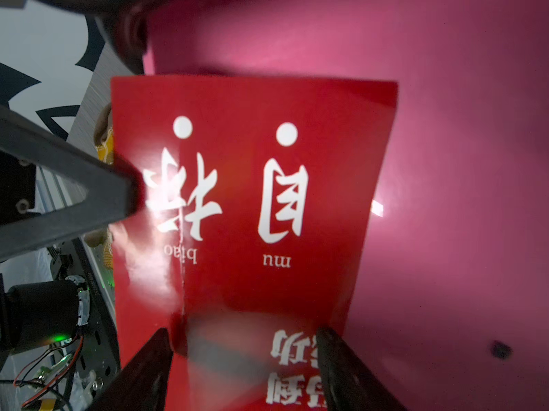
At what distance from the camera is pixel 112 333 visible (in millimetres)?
236

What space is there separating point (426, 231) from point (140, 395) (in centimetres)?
10.3

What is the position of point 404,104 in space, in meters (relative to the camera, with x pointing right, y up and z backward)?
(0.042, 0.031, -0.080)

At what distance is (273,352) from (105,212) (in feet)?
0.292

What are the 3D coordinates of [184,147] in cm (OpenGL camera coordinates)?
(-3.5, 2.1, -8.4)

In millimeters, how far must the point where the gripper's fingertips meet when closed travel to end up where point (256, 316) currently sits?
8

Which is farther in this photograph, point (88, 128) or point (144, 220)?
point (88, 128)

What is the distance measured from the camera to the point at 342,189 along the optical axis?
0.087m

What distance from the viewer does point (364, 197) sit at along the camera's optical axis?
0.290ft

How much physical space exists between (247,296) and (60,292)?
0.922 feet

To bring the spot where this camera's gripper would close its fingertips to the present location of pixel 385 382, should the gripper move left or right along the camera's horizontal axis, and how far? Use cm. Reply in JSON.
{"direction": "right", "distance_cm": 5.8}

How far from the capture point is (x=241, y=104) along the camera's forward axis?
0.263 feet

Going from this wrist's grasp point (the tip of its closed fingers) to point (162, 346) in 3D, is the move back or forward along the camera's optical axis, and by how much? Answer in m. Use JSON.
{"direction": "back", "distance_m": 0.020}

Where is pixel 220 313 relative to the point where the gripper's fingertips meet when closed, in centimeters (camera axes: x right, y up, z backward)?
(-1.4, 0.8, -0.1)

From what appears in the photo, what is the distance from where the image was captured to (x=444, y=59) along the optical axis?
0.235 feet

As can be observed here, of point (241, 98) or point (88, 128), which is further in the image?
point (88, 128)

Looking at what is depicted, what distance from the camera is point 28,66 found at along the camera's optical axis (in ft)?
1.081

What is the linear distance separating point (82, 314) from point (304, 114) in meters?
0.317

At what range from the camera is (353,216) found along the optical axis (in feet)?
0.296

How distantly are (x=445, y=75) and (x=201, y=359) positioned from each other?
0.129 metres

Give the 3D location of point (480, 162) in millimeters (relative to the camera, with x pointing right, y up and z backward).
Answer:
(61, 12, -76)

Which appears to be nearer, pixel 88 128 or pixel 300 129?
pixel 300 129

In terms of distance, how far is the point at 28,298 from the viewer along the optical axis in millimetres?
214

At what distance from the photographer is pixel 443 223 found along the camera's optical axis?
8.6 centimetres

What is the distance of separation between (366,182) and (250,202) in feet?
0.140
